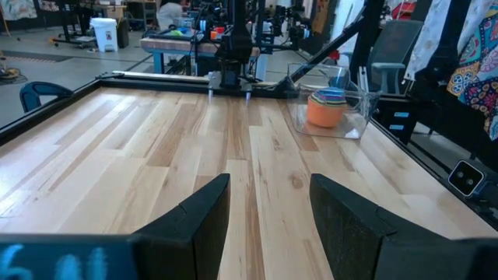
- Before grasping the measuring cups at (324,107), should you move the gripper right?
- yep
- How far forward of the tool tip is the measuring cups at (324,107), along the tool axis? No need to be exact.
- 40 cm
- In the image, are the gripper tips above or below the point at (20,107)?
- below
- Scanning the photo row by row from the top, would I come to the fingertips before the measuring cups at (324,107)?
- nope
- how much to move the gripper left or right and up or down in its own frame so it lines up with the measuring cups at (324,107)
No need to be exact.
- right 14 cm, then down 5 cm
